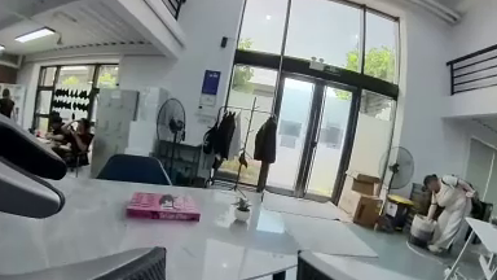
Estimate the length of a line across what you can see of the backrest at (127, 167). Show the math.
True size ≈ 35.4 cm
Edges: (103, 166), (164, 171)
Apparent size = √((164 − 103)² + (171 − 166)²) = 61 px
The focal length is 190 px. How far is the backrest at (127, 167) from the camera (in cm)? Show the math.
Depth = focal length × true size ÷ apparent size = 190 × 35.4 ÷ 61 = 110.3 cm
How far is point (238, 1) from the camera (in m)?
3.419
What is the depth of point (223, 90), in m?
3.590
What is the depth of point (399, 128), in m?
3.168
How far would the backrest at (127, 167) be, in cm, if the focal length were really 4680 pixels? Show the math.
Depth = focal length × true size ÷ apparent size = 4680 × 35.4 ÷ 61 = 2715.9 cm
